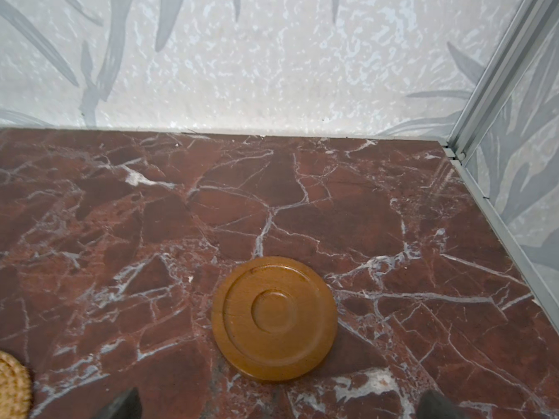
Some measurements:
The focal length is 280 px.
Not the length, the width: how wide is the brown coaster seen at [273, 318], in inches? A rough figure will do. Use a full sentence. The brown coaster seen at [273, 318] measures 4 in across.
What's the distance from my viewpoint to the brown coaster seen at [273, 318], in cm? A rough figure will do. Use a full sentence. The brown coaster seen at [273, 318] has a depth from the camera of 24 cm.
